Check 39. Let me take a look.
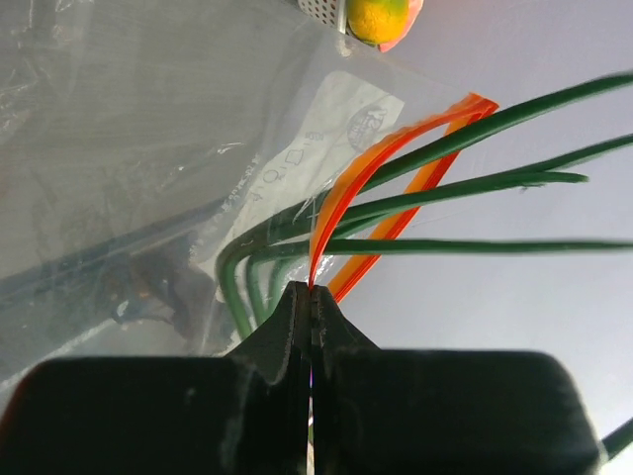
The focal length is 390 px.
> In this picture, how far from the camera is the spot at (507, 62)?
24.4 inches.
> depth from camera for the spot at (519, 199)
26.5 inches.
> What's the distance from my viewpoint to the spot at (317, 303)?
4.6 inches.
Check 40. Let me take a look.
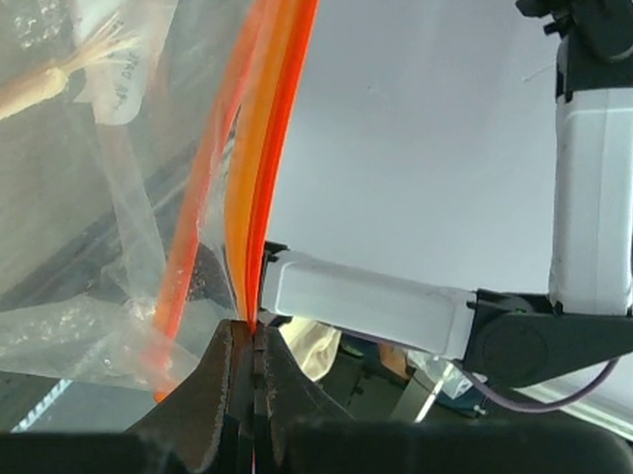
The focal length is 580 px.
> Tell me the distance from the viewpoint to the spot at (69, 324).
9.8 inches.
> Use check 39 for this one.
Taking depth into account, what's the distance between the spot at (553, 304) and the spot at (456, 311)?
6.8 inches.
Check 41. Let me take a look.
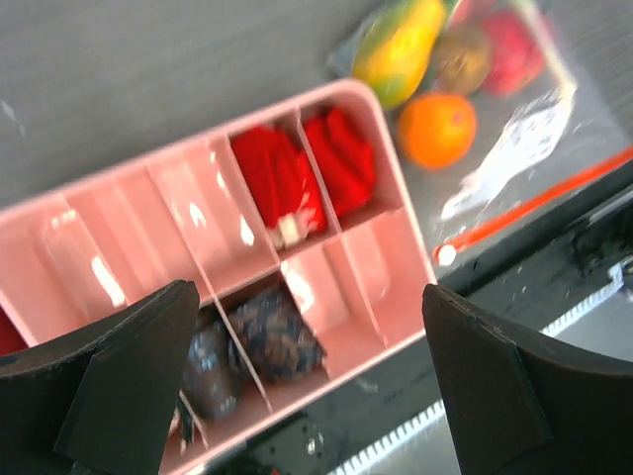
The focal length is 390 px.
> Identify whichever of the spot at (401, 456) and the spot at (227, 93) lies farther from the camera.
The spot at (401, 456).
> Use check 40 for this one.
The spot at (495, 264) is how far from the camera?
32.7 inches.
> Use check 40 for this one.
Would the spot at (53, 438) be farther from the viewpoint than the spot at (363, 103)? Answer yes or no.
No.
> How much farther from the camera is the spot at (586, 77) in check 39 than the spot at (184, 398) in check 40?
20.1 inches.
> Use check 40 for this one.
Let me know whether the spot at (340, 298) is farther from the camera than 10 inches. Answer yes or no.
Yes.
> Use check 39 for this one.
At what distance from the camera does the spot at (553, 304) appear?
28.0 inches.
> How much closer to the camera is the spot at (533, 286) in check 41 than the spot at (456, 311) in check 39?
10.1 inches.
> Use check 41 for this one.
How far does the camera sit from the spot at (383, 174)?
13.4 inches.
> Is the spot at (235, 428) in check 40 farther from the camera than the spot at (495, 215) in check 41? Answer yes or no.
No.
